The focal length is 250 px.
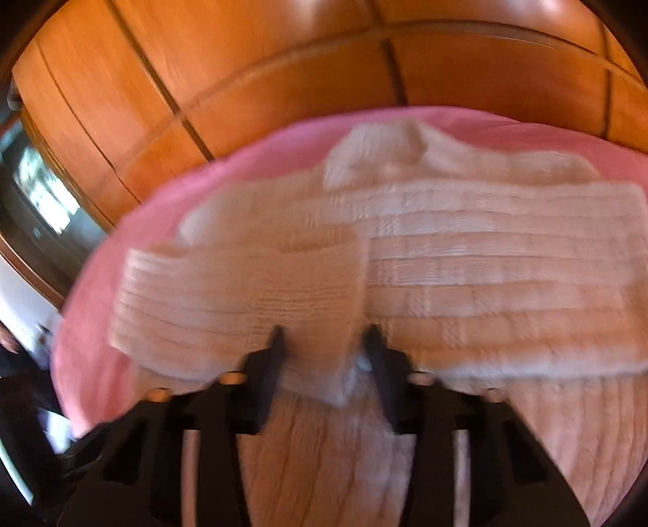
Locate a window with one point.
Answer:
(45, 199)

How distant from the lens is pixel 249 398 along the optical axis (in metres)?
0.074

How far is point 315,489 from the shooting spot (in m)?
0.089

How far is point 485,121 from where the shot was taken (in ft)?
0.771

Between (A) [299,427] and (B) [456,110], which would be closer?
(A) [299,427]

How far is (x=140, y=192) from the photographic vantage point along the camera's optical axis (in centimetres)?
59.8

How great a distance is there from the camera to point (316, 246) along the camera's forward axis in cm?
15.8

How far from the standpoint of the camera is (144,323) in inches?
7.21

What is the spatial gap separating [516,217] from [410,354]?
0.106m

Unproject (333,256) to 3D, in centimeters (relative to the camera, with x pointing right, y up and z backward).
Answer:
(0.6, 1.0, -14.7)

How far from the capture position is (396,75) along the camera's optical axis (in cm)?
25.8

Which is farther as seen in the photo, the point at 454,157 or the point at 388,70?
the point at 388,70

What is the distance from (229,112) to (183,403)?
46.8 centimetres

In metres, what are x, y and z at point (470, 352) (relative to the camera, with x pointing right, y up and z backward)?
(0.066, -0.035, -0.095)

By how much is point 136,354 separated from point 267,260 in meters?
0.155

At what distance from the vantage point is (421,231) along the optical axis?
0.447 feet

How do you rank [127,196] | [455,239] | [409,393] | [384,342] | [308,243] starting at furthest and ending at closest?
[127,196] > [308,243] > [455,239] > [384,342] > [409,393]

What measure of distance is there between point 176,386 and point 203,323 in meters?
0.056
